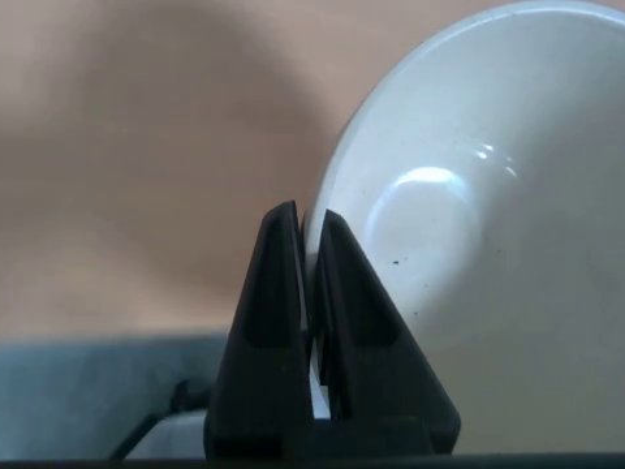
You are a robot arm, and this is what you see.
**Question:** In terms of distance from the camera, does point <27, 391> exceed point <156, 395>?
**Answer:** no

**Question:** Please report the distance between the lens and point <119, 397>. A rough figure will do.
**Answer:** 847 mm

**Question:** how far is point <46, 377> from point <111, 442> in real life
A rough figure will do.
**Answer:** 187 mm

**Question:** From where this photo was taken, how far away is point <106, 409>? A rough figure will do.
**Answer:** 830 mm

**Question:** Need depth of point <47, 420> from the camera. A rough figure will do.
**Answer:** 775 mm

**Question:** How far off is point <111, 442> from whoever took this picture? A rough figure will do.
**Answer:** 825 mm

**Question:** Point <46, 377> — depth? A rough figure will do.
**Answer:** 787 mm

